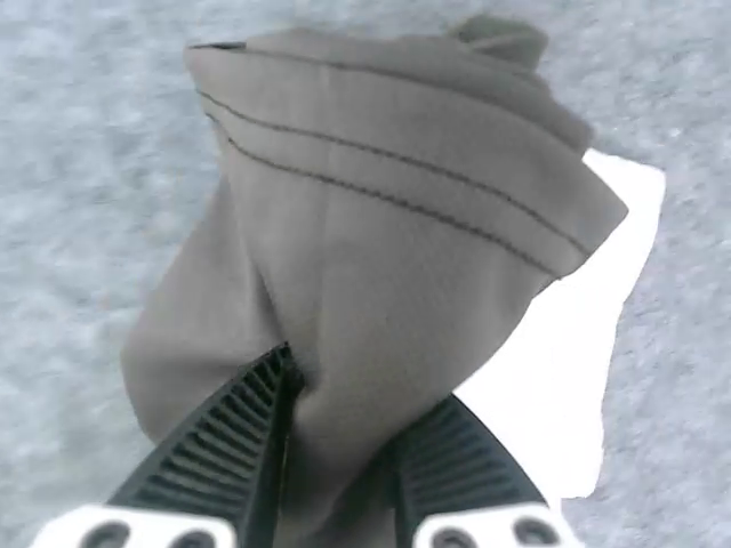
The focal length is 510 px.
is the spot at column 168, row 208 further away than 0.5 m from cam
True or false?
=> False.
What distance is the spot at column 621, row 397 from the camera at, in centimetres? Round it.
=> 26
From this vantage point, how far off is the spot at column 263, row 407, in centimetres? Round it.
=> 11
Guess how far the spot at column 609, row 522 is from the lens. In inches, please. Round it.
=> 10
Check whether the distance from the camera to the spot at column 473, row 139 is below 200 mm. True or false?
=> True.
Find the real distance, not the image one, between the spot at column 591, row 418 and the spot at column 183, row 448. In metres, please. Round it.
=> 0.18
